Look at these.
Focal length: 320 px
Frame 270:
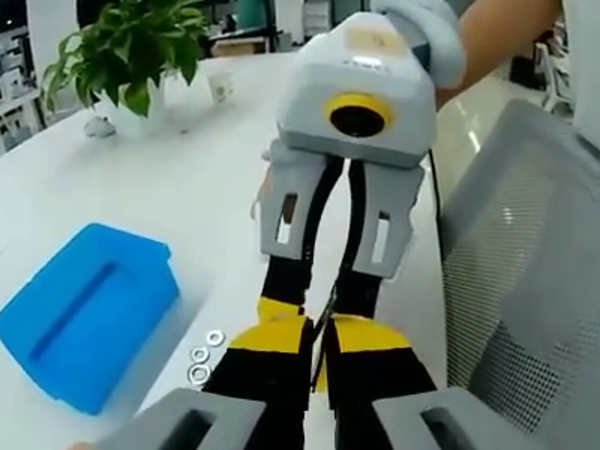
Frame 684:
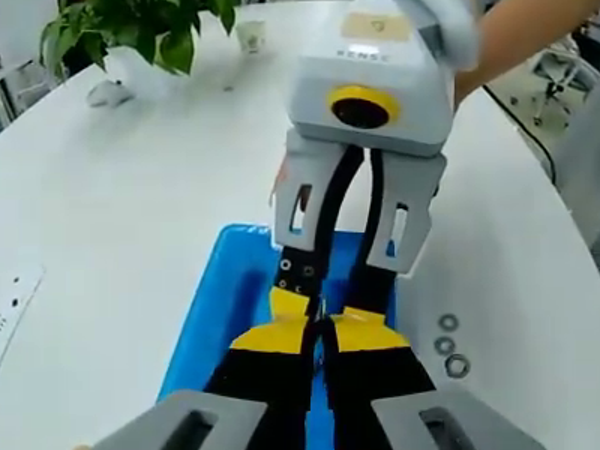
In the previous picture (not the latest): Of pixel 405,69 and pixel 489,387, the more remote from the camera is pixel 489,387.
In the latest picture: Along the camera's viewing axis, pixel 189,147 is 0.404 m out.
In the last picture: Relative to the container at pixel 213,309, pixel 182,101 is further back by 0.311 m.
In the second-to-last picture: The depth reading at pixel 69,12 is 1.950 m.
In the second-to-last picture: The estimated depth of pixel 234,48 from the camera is 2.503 m.
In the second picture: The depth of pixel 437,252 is 0.261 m.
